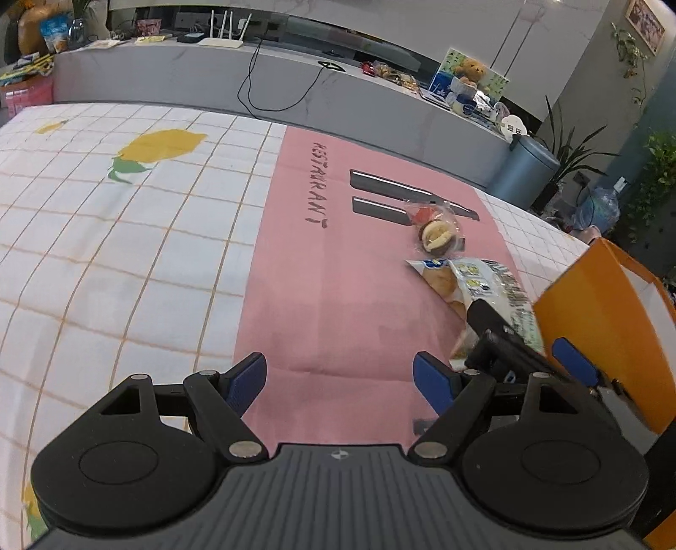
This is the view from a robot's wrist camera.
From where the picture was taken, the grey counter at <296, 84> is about 112.9 centimetres away.
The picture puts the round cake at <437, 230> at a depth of 27.9 centimetres.
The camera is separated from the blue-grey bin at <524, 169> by 121.7 centimetres.
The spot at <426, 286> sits 26.2 centimetres from the camera.
